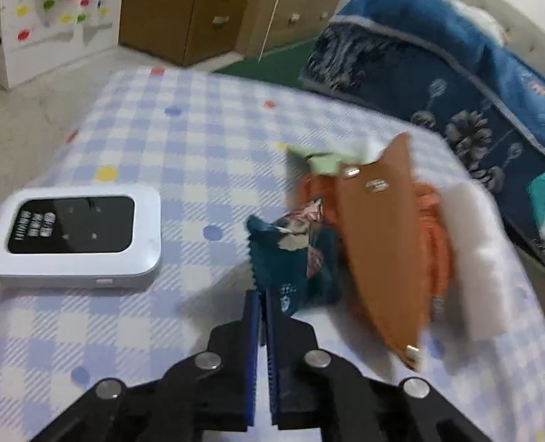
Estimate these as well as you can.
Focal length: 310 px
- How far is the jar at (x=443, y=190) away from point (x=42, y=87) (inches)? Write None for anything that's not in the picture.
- None
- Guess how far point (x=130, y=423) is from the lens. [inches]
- 2.3 inches
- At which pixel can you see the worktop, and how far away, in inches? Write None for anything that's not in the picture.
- (x=169, y=146), 8.6 inches
